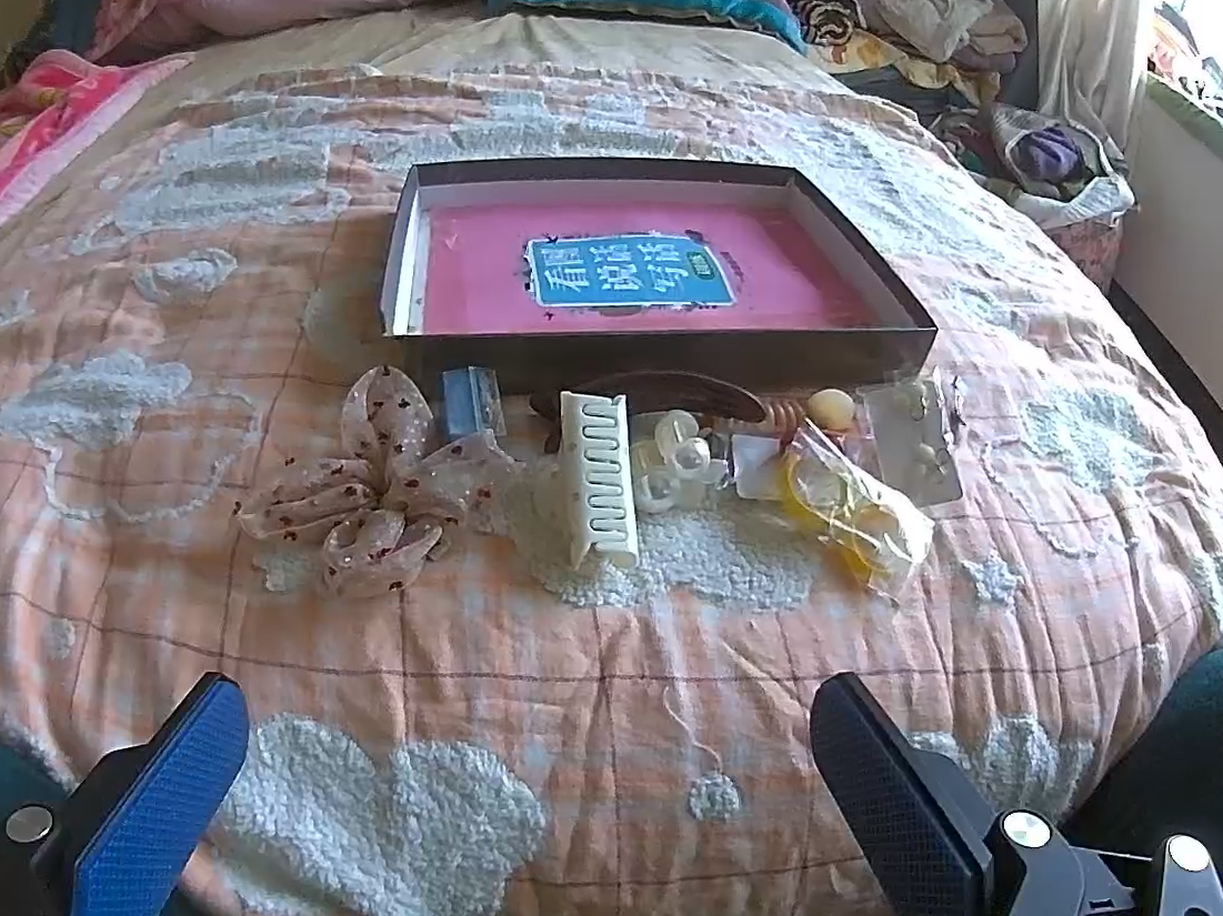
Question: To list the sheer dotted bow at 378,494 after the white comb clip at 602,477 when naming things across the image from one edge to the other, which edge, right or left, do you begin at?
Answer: right

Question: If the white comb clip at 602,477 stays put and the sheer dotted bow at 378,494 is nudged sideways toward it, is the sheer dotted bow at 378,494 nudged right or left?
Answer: right

